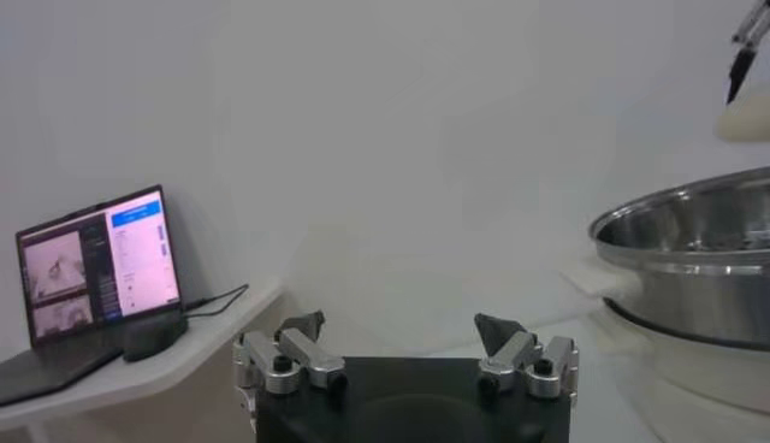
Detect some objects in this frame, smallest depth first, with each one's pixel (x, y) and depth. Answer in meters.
silver metal pot: [712, 248]; 0.448 m
black laptop: [93, 271]; 0.779 m

